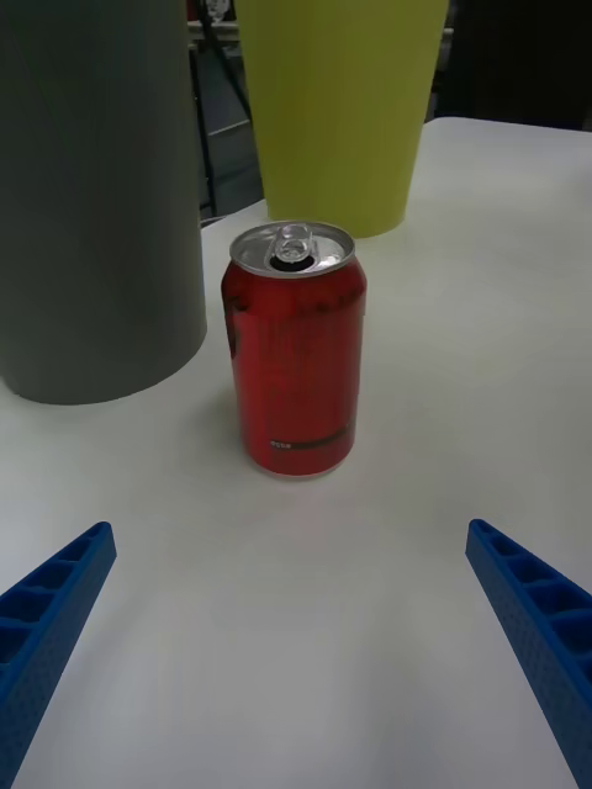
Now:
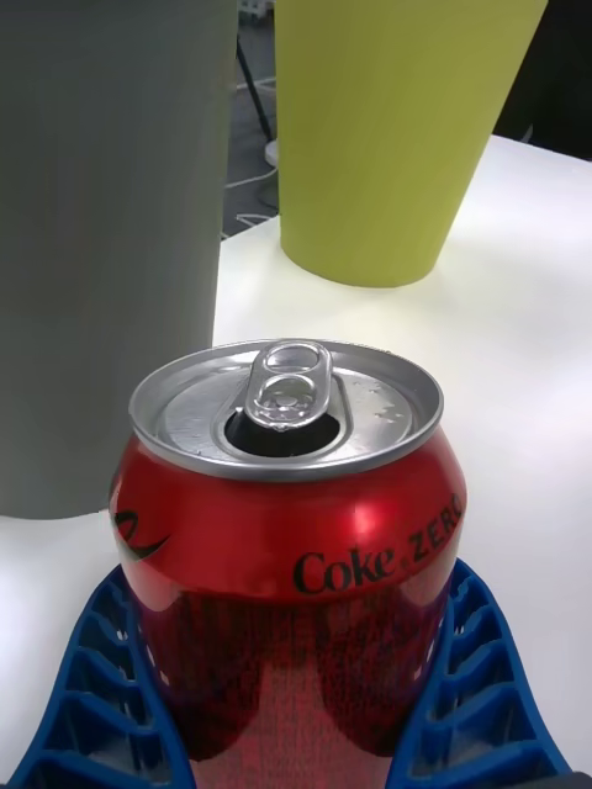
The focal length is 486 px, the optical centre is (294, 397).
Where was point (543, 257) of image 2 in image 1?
[500, 202]
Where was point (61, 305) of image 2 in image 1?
[80, 203]
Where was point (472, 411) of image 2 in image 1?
[426, 313]
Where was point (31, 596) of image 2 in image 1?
[75, 448]
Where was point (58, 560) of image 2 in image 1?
[94, 427]
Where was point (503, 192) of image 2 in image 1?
[468, 158]
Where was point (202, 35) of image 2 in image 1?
[155, 7]
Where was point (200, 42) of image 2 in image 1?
[154, 12]
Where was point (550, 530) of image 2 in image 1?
[486, 385]
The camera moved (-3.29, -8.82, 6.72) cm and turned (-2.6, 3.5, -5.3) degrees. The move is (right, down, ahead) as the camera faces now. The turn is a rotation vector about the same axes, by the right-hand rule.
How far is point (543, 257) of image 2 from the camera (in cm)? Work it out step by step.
Same point in image 1: (500, 202)
Lens distortion: small
Corrected for the turn = (500, 202) rotated by (2.6, -3.5, 5.3) degrees = (487, 200)
Parallax in y = 200 − 257 = -57 px
Pixels from centre = 200 − 397 = -197 px
Depth = (focal length × move down − pixels from centre × move ahead) ÷ parallax = (486 × (-8.82) − (-197) × 6.72) ÷ (-57) = (-4286.52 − (-1323.84)) ÷ (-57) = -2962.68 ÷ (-57) = 52.0 cm
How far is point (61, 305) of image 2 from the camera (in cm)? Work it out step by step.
Same point in image 1: (80, 203)
Lens distortion: small
Corrected for the turn = (80, 203) rotated by (2.6, -3.5, 5.3) degrees = (60, 149)
Parallax in y = 149 − 305 = -156 px
Pixels from centre = 149 − 397 = -248 px
Depth = (focal length × move down − pixels from centre × move ahead) ÷ parallax = (486 × (-8.82) − (-248) × 6.72) ÷ (-156) = (-4286.52 − (-1666.56)) ÷ (-156) = -2619.96 ÷ (-156) = 16.8 cm
